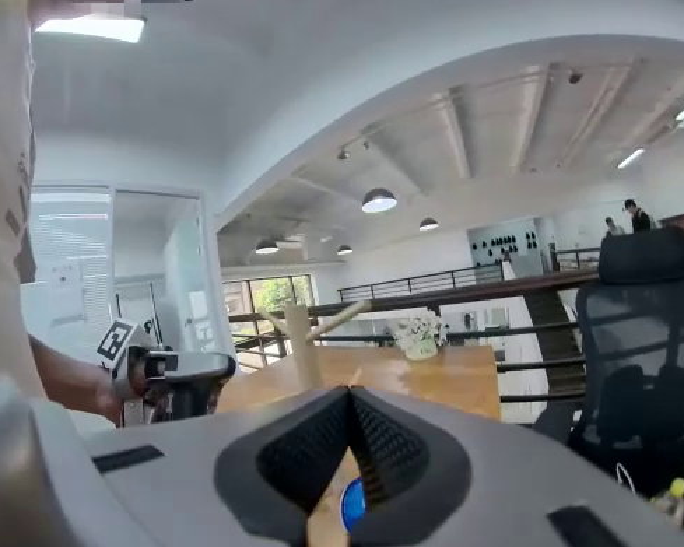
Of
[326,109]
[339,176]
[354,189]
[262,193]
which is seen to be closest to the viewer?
[326,109]

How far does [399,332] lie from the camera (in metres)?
0.799

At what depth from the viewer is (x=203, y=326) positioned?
80.33 inches

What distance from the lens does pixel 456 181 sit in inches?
221.41

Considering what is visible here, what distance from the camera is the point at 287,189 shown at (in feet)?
15.324

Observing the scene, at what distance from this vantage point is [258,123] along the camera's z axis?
5.821 ft

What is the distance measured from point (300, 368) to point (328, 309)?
125.3 cm

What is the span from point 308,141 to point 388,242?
6011 mm

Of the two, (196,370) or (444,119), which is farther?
(444,119)

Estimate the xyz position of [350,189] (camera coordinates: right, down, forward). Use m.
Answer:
(0.203, -2.180, 5.272)

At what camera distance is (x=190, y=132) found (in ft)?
6.580

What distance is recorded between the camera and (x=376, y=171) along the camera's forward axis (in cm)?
463.7

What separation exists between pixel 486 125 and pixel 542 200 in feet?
10.728

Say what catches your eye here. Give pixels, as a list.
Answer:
- black office chair (644, 337)

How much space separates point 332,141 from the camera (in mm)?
1429

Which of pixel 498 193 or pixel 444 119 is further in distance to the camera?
pixel 498 193

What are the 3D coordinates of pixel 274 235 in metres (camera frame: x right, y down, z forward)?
(-1.946, -1.098, 5.961)

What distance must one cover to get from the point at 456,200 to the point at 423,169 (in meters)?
1.706
